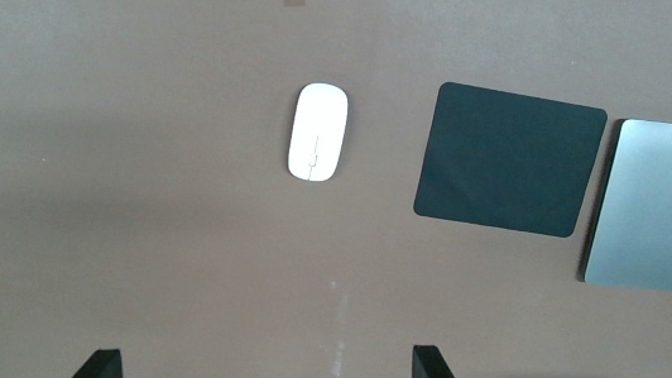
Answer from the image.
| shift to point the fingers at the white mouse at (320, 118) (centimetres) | right: 3.1; up: 8.7 |
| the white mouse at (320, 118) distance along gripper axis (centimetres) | 39.7 |
